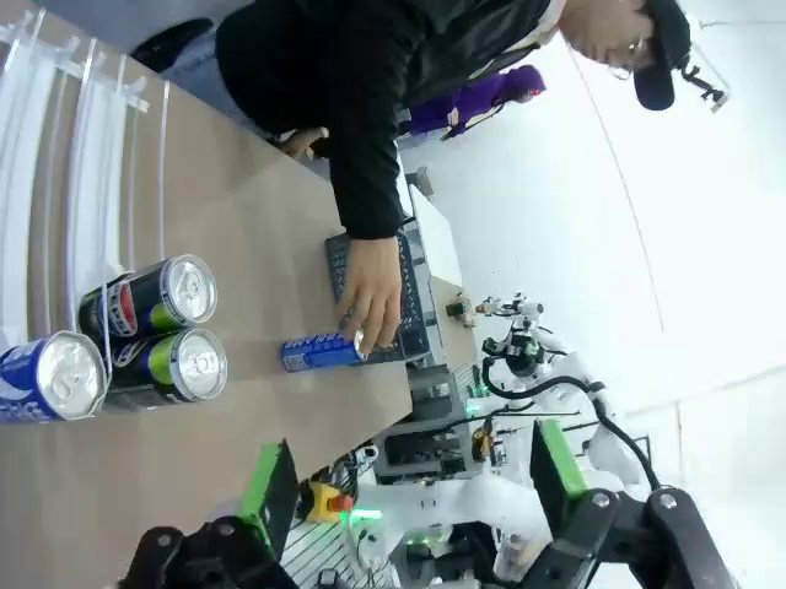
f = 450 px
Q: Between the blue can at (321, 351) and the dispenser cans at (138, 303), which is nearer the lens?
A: the dispenser cans
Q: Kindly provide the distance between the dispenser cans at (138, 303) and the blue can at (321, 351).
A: 36.8 cm
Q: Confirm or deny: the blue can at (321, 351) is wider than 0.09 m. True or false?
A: false
